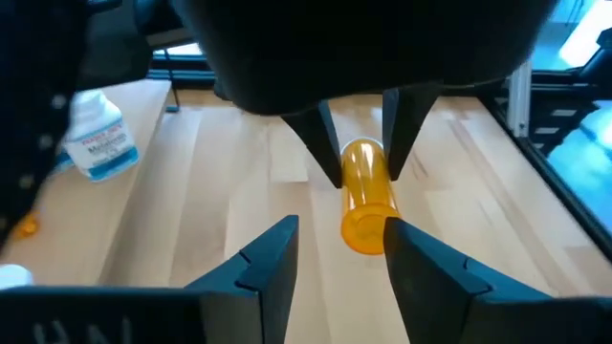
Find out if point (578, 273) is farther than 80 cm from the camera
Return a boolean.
false
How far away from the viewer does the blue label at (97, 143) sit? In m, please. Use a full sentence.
Relative to the camera, the blue label at (97, 143) sits at a depth of 0.271 m.
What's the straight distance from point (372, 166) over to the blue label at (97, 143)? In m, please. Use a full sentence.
A string stretched from point (372, 166) to the blue label at (97, 143) would measure 0.251 m.
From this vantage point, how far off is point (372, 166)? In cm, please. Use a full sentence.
The estimated depth of point (372, 166) from the camera is 14.8 cm.
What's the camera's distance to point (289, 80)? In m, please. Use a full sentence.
Relative to the camera, point (289, 80) sits at a depth of 0.052 m.
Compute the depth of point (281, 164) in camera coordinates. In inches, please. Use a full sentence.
In camera coordinates, point (281, 164) has a depth of 16.1 in.
